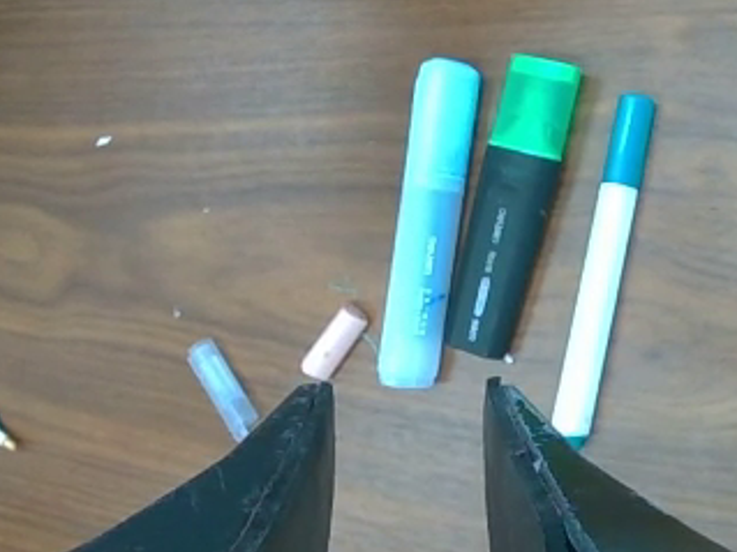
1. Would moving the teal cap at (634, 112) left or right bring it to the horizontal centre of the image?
left
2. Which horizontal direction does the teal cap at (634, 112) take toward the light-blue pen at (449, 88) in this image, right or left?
left
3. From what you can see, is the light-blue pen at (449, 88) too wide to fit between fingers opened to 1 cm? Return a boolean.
true
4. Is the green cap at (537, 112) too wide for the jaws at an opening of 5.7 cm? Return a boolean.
false
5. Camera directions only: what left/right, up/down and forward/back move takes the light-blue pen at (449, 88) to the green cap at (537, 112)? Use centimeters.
right: 2.9, down: 1.0 and back: 1.2
